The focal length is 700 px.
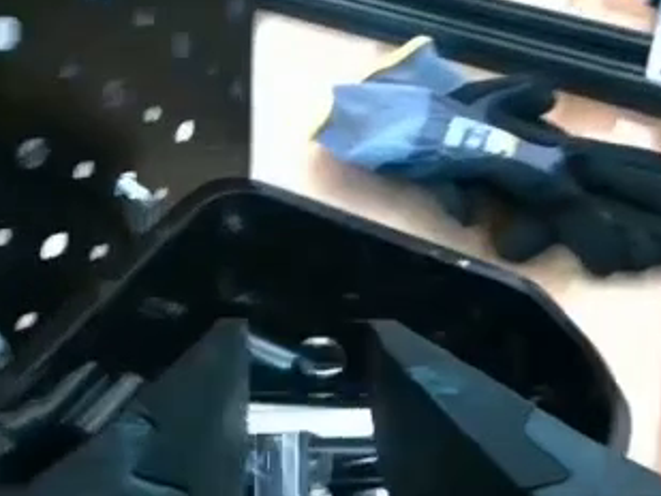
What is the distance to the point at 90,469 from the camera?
6.0 centimetres

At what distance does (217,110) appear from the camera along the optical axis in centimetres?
18.9

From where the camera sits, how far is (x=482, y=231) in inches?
14.36

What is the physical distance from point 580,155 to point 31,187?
306mm

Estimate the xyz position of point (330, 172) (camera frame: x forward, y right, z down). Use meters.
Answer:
(0.389, -0.001, -0.042)

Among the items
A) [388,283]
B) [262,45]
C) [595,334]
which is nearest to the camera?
[388,283]

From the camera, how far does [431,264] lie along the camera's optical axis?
6.50 inches

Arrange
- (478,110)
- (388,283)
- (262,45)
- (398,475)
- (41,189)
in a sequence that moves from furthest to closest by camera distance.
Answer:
1. (262,45)
2. (478,110)
3. (388,283)
4. (41,189)
5. (398,475)

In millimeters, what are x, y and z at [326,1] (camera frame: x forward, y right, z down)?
(503, -4, -180)

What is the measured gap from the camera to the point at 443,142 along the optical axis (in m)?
0.366

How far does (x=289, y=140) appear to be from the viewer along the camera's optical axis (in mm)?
407

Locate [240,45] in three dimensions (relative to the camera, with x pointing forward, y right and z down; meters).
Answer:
(0.186, -0.025, -0.055)

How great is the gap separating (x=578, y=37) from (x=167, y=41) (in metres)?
0.409

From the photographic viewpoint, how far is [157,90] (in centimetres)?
15.9

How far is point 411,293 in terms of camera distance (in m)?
0.171

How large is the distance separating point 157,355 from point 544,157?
24.7cm

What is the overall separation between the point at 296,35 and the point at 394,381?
0.439 meters

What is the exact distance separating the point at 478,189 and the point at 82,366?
0.246 meters

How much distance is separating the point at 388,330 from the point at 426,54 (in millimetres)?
366

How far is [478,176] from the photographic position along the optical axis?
352 millimetres

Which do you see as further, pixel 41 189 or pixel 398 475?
pixel 41 189

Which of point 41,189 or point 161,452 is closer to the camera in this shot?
point 161,452

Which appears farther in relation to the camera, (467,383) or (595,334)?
(595,334)
